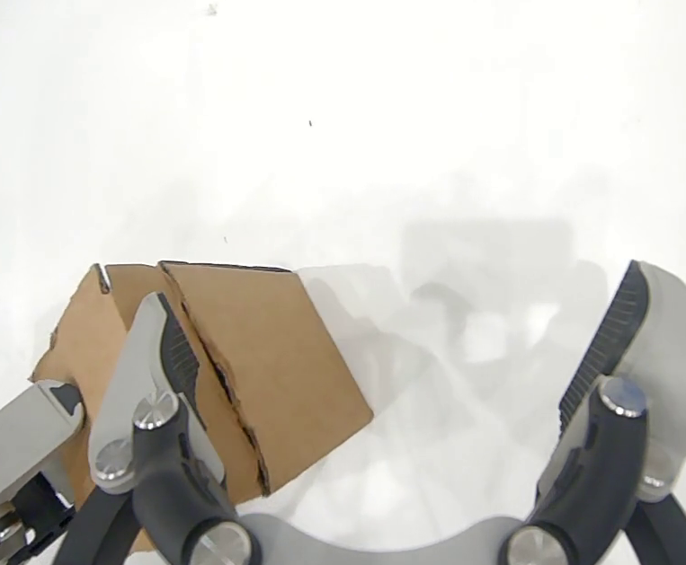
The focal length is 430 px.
The spot at <92, 560> or the spot at <135, 329>: which one is nearer the camera? Answer: Weighing the spot at <92, 560> against the spot at <135, 329> for camera distance, the nearer is the spot at <92, 560>.
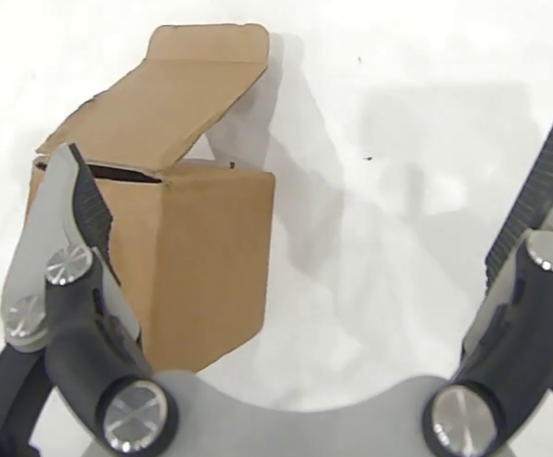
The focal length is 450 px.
The spot at <427, 230> or the spot at <240, 395>: which one is nearer the camera? Answer: Weighing the spot at <427, 230> against the spot at <240, 395> for camera distance, the nearer is the spot at <427, 230>.
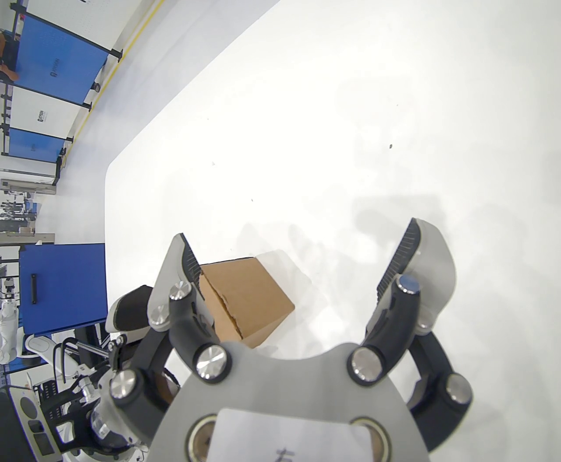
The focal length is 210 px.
The spot at <169, 89> or the spot at <487, 79>: which one is nearer the camera? Answer: Weighing the spot at <169, 89> against the spot at <487, 79> for camera distance, the nearer is the spot at <487, 79>.
